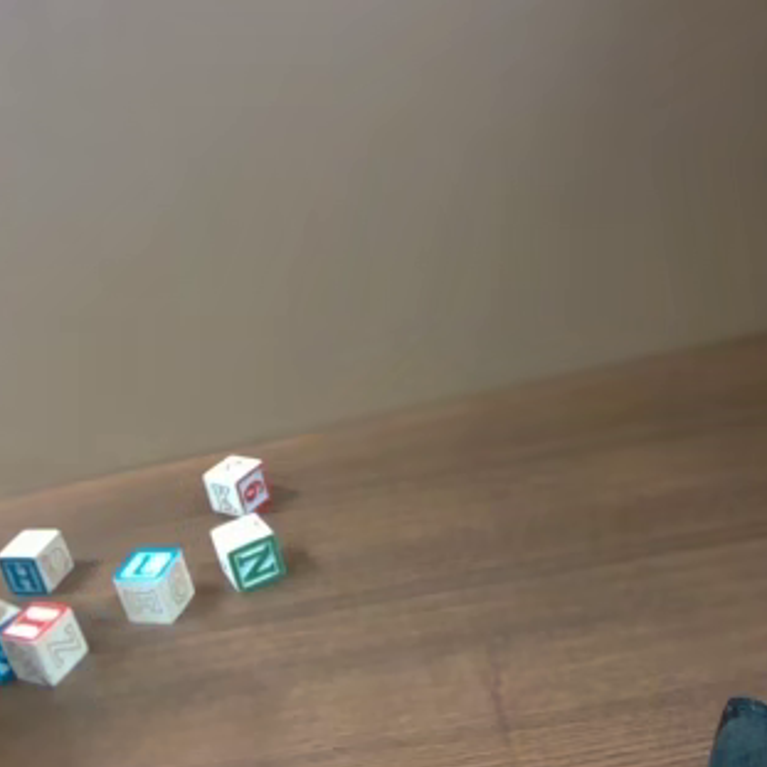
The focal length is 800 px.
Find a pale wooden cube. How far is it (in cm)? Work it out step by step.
Position in the image: (45, 642)
Opposite edges: (15, 670), (73, 613)
Size in the image = √((73 - 15)² + (670 - 613)²) = 81 px
Actual size ≈ 4.2 cm
Depth = focal length × actual size / size in the image = 800 × 4.2 / 81 = 41.5 cm
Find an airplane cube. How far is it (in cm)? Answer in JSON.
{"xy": [33, 558], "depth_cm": 48.8}
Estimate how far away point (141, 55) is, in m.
0.532
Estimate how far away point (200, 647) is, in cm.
41.9
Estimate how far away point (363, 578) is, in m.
0.444
